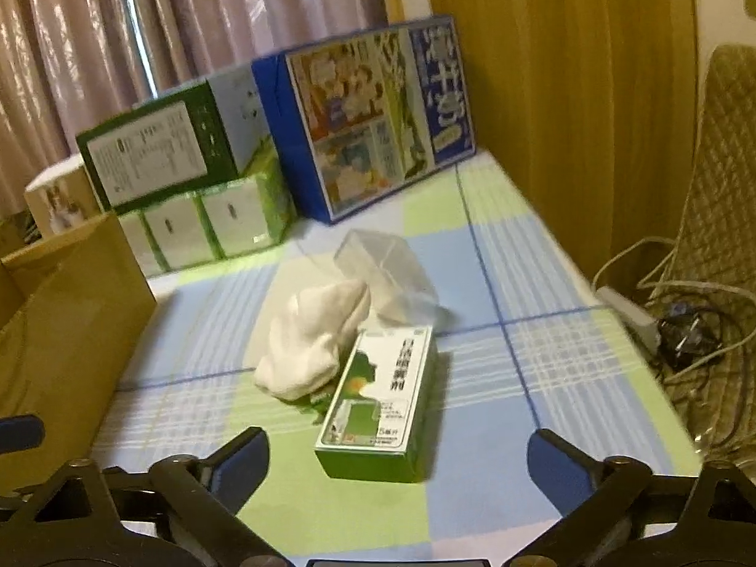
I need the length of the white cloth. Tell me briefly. My estimate is 97 millimetres.
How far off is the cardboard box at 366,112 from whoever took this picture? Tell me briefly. 537 millimetres or so.
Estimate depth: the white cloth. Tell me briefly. The white cloth sits about 332 millimetres away.
